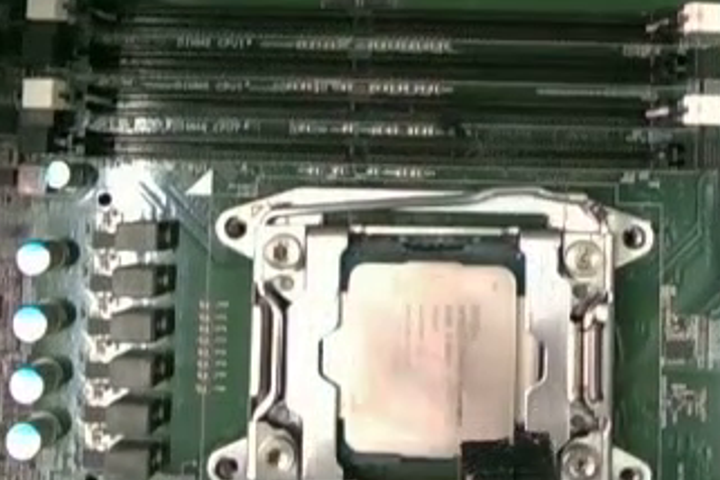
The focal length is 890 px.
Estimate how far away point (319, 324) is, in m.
0.203
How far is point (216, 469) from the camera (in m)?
0.206
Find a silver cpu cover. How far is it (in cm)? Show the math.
Location: (429, 321)
Edges: (251, 350), (610, 356)
Span in the image = √((610 − 251)² + (356 − 350)²) = 359 px
Real span ≈ 8.2 cm
Distance = focal length × real span / span in the image = 890 × 8.2 / 359 = 20.3 cm
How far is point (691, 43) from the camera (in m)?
0.201
